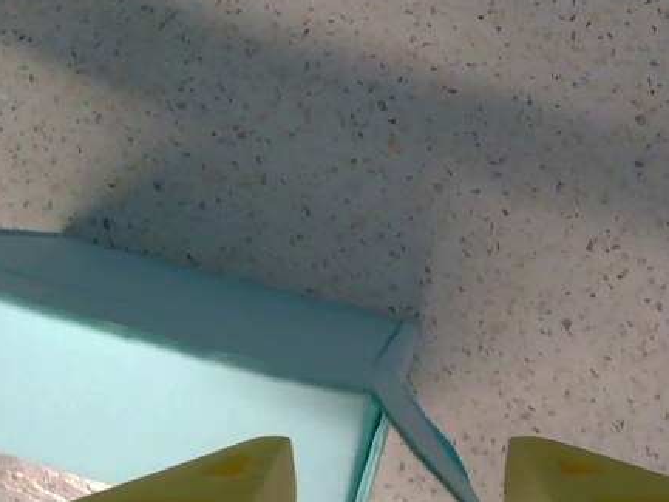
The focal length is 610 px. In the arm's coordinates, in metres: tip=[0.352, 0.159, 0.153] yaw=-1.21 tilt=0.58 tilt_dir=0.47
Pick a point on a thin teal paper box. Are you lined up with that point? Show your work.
Thin teal paper box: pixel (104, 365)
Where the gripper would land: (422, 372)
Error right in the picture ≈ -0.068 m
Error up in the picture ≈ 0.013 m
Picture right, in the arm's axes = (cos(yaw), sin(yaw)) = (cos(-1.21), sin(-1.21)) = (0.353, -0.936)
Picture up, in the arm's axes = (-sin(yaw), cos(yaw)) = (0.936, 0.353)
Move = error right * picture right + error up * picture up = -0.068 * (0.353, -0.936) + 0.013 * (0.936, 0.353) = (-0.012, 0.068) m
Goal = tip + move = (0.352, 0.159) + (-0.012, 0.068) = (0.340, 0.227) m
Distance to move = sqrt((-0.012)^2 + 0.068^2) = 0.069 m
Lined up (within 0.02 m)? 0.069 >= 0.02, so no
